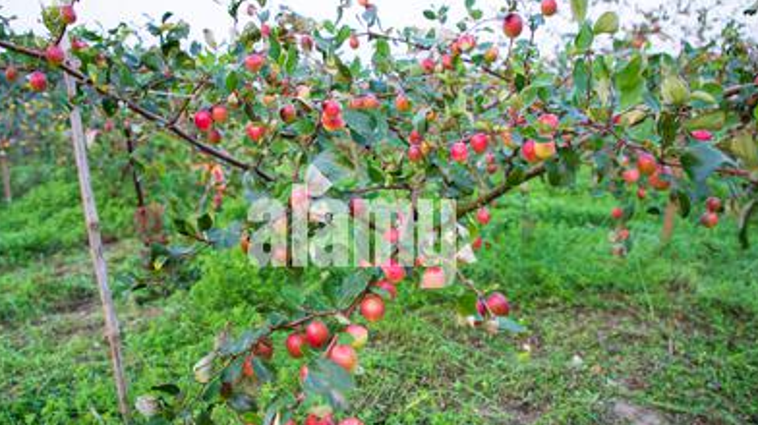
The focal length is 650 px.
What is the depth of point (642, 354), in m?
2.637
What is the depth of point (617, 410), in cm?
228.4
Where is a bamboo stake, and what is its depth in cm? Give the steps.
Position in the image: (95, 246)
Opposite edges: (64, 41), (126, 420)
Apparent size = √((126 - 64)² + (420 - 41)²) = 384 px
True size ≈ 125.0 cm
Depth = focal length × true size / apparent size = 650 × 125.0 / 384 = 211.6 cm
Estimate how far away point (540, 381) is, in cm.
244.0
